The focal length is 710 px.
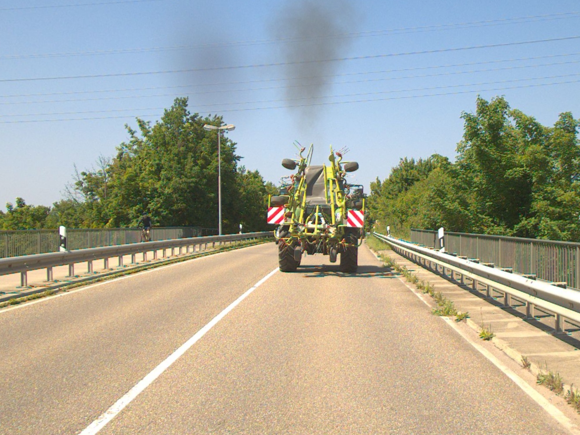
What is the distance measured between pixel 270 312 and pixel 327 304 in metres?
1.43

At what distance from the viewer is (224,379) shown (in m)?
7.06

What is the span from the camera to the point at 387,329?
9.94 m

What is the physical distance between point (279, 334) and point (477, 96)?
19.3m

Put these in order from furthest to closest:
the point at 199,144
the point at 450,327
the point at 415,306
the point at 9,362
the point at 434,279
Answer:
the point at 199,144, the point at 434,279, the point at 415,306, the point at 450,327, the point at 9,362

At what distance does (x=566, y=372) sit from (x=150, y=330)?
572 cm

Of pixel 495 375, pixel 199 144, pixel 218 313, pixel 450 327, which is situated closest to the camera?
pixel 495 375

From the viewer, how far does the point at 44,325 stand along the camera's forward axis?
34.9 ft

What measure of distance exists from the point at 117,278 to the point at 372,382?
12737 mm

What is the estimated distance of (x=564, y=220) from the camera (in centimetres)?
2511

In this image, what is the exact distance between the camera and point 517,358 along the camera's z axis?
768cm

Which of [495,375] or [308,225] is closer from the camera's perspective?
[495,375]

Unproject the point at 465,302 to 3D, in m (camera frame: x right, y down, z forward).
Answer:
(3.14, 1.45, 12.50)

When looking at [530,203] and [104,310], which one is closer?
[104,310]

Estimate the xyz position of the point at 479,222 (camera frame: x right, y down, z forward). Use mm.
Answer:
(6848, 172, 25208)

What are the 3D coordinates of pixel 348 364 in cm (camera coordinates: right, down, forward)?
(64, 151, 762)

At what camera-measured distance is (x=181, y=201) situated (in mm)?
50389

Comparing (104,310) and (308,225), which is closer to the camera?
(104,310)

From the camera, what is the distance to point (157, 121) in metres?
52.4

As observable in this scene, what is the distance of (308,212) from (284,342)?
11.8 metres

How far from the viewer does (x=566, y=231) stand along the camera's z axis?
68.5 feet

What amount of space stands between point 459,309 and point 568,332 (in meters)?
2.72

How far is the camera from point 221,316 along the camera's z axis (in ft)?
37.2
